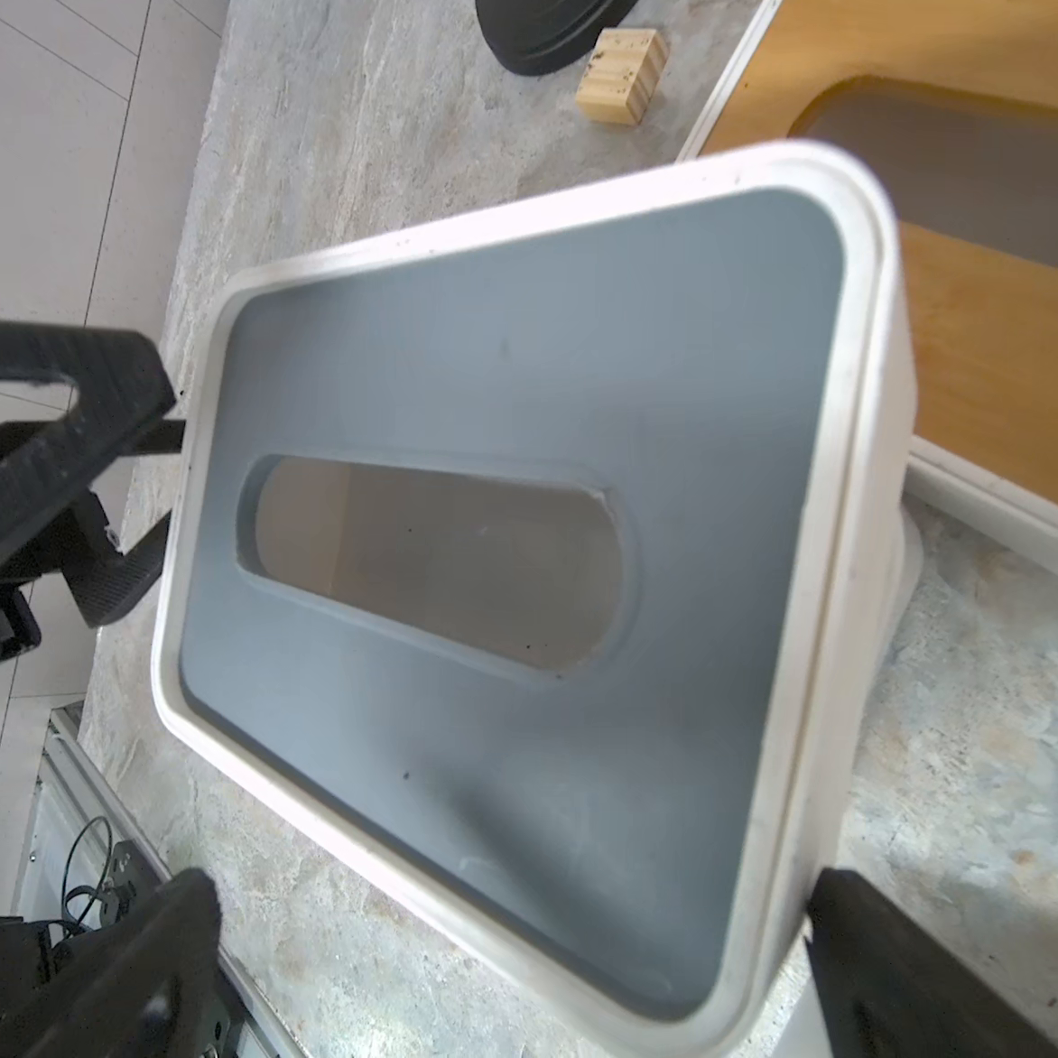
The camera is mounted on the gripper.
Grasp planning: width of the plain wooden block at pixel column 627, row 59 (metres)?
0.033 meters.
